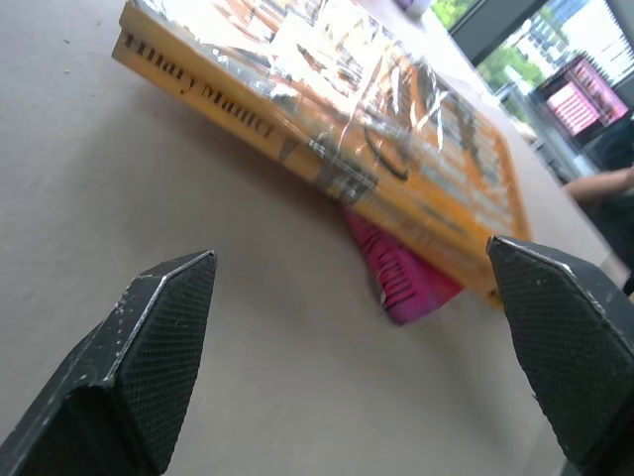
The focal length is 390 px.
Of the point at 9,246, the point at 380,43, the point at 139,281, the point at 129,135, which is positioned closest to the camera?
the point at 139,281

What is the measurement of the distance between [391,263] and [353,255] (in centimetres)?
2.2

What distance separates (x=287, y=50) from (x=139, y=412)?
0.167 m

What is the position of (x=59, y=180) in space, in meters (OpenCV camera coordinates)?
(-0.084, -0.019, 0.126)

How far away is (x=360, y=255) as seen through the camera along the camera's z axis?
212 millimetres

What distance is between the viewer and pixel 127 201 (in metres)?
0.137

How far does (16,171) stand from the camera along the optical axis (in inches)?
4.70

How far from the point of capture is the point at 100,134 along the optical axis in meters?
0.145

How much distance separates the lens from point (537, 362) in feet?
0.255

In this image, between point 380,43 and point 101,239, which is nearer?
point 101,239

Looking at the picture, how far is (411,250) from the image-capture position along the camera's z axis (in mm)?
195

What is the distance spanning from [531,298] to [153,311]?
74mm

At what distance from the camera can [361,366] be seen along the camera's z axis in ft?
0.550

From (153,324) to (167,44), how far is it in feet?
0.378

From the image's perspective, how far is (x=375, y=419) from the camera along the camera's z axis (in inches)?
6.14

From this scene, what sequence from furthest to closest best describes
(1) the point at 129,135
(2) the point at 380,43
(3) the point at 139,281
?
(2) the point at 380,43
(1) the point at 129,135
(3) the point at 139,281

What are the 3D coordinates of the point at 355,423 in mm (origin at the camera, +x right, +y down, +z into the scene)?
(15, 71, 148)

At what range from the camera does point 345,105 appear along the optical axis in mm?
184

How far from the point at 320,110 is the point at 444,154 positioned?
0.095 meters

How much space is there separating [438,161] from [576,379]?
0.169 metres

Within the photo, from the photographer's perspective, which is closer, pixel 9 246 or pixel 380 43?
pixel 9 246

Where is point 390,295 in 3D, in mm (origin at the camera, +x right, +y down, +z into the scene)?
(37, 28, 198)

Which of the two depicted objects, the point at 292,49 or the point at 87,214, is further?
the point at 292,49
